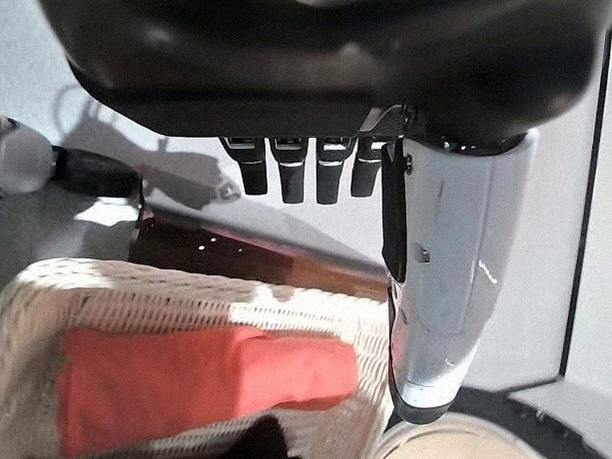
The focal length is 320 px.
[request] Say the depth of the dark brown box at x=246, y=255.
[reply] ~29.3 centimetres.
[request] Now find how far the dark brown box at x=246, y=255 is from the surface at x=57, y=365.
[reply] ~15.1 centimetres.
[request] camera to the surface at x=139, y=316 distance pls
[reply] ~24.1 centimetres.
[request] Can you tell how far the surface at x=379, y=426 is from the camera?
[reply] ~32.8 centimetres.
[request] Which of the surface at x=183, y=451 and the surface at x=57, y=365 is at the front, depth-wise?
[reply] The surface at x=57, y=365.
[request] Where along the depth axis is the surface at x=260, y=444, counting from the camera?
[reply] ~33.1 centimetres.
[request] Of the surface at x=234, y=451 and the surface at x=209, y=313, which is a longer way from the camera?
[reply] The surface at x=234, y=451.
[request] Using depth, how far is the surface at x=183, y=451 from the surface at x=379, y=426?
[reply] ~18.6 centimetres.
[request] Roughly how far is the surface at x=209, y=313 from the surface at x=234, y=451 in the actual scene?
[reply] ~16.5 centimetres.
